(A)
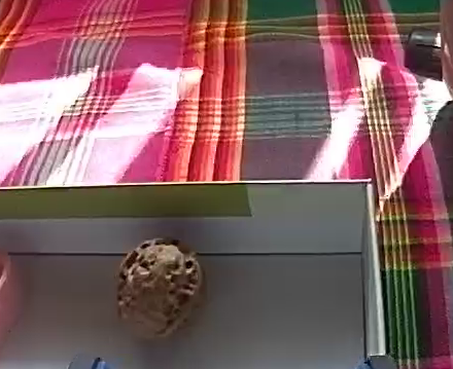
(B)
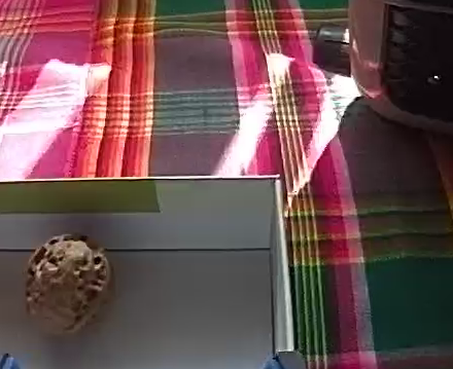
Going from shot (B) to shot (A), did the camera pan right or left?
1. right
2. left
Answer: 2
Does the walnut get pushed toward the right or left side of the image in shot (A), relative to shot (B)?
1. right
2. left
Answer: 1
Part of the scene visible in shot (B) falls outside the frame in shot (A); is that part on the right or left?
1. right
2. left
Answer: 1
